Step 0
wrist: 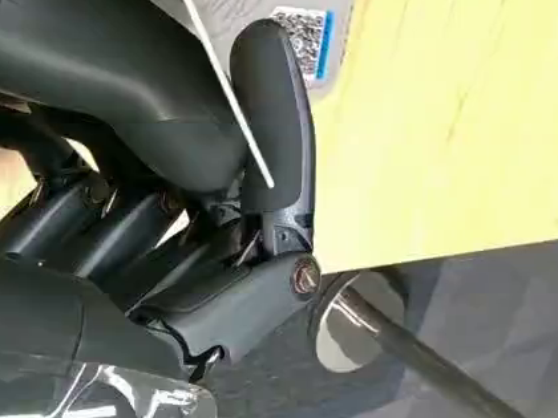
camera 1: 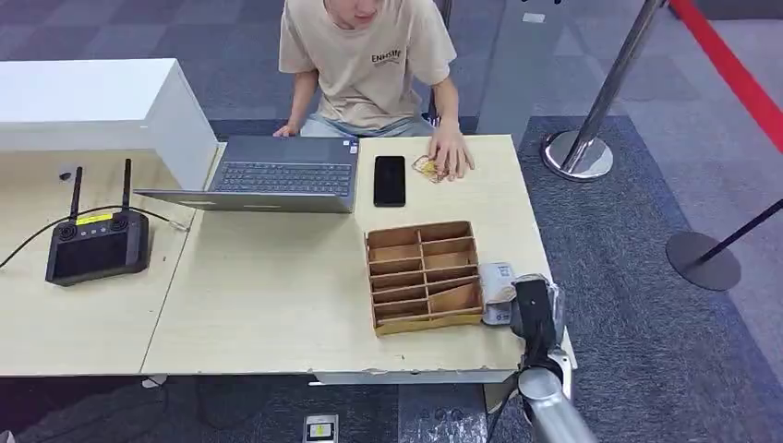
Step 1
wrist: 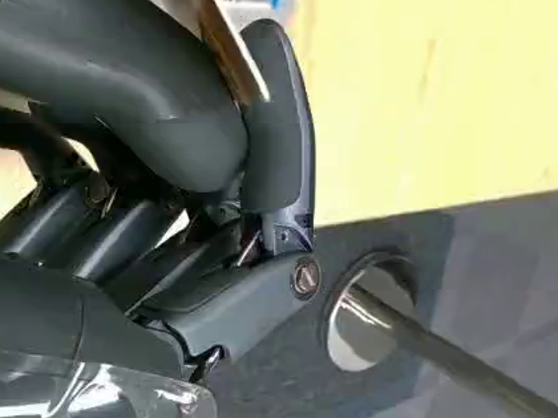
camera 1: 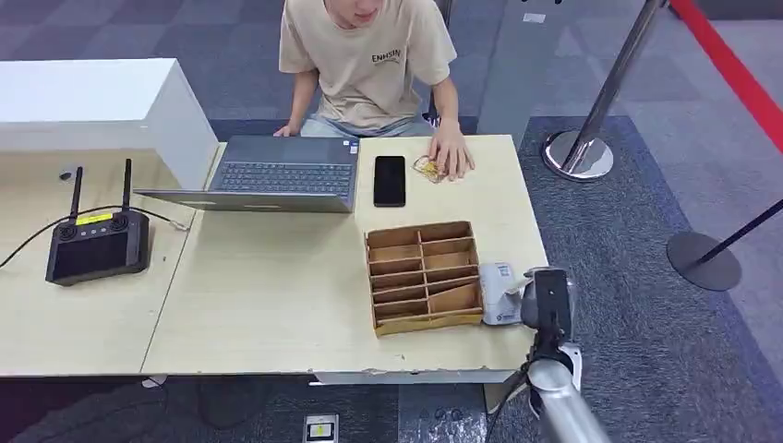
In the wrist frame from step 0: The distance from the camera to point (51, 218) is 5.6 inches.
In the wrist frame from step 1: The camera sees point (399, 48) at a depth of 10.7 inches.
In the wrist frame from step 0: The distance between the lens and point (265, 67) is 4.7 inches.
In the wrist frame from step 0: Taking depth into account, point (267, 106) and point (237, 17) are 2.1 inches apart.
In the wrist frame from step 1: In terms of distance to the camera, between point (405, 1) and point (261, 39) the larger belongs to point (405, 1).
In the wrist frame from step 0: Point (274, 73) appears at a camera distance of 4.8 inches.
